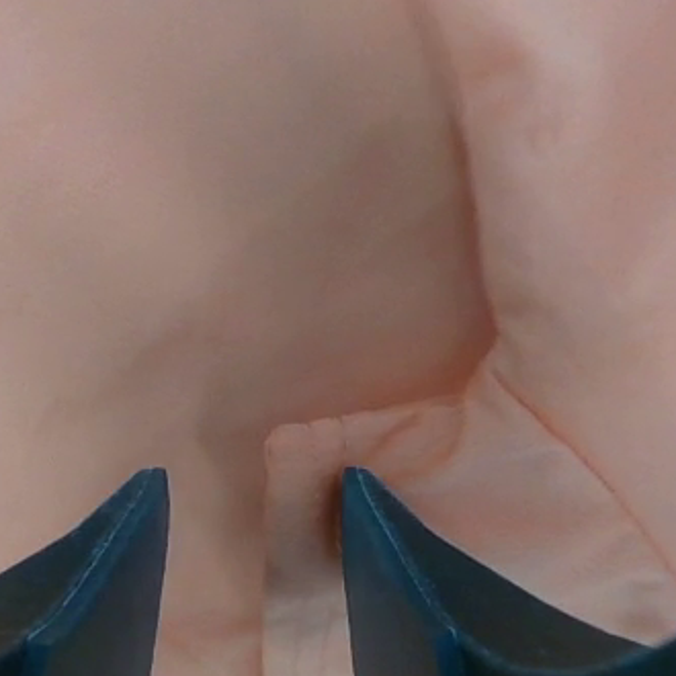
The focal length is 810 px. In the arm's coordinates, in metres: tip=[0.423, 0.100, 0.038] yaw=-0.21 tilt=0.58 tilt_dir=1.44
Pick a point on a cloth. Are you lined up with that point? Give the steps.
Cloth: pixel (17, 191)
Going straight down, the gripper lands at: (260, 440)
Gap right in the picture ≈ -0.049 m
Gap up in the picture ≈ 0.052 m
Picture right, in the arm's axes = (cos(yaw), sin(yaw)) = (cos(-0.21), sin(-0.21)) = (0.978, -0.208)
Picture up, in the arm's axes = (-sin(yaw), cos(yaw)) = (0.208, 0.978)
Move = gap right × picture right + gap up × picture up = -0.049 × (0.978, -0.208) + 0.052 × (0.208, 0.978) = (-0.037, 0.061) m
New position = tip + move = (0.423, 0.100) + (-0.037, 0.061) = (0.386, 0.161) m
Distance to move = √((-0.037)² + 0.061²) = 0.071 m
Lined up (within 0.02 m)? 0.071 ≥ 0.02, so no
